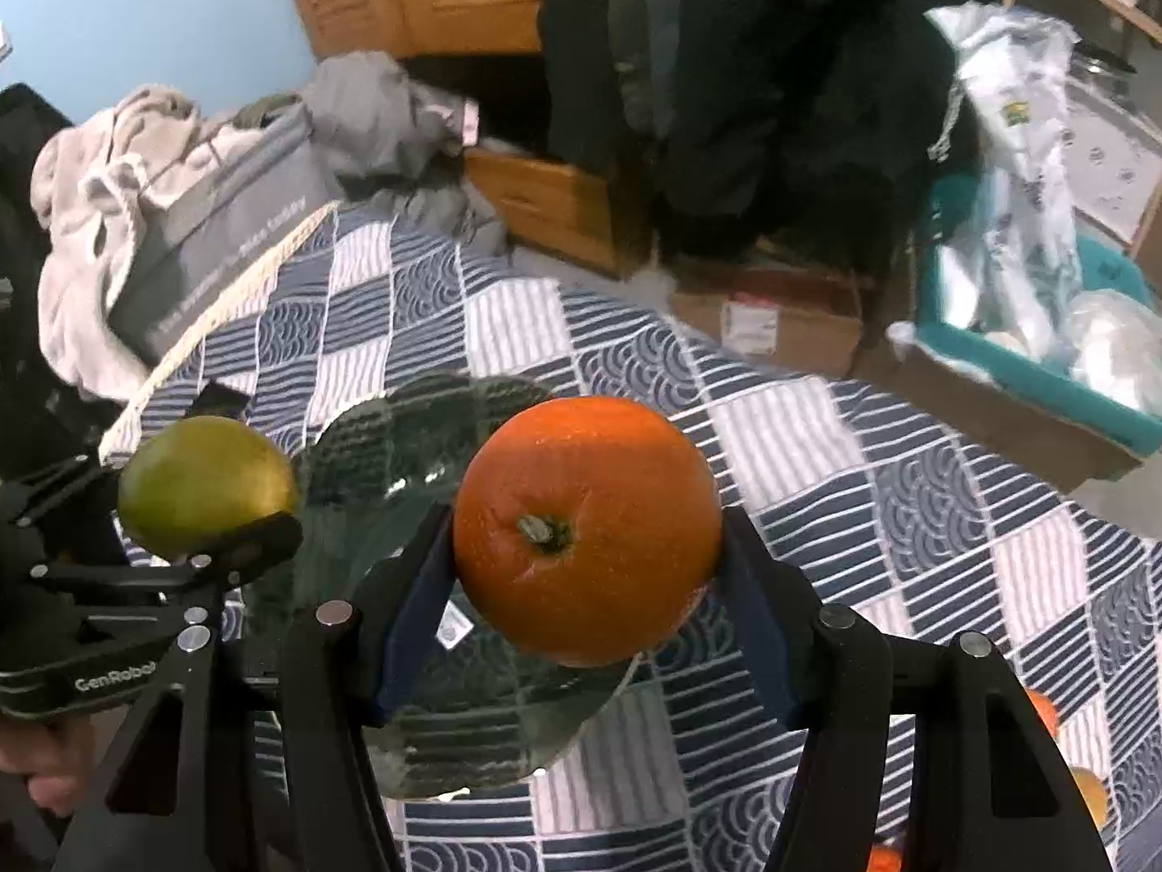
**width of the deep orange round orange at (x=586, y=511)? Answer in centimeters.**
5.8 cm.

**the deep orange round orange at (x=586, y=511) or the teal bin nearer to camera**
The deep orange round orange.

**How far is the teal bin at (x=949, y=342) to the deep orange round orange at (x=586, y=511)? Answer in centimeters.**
41.5 cm.

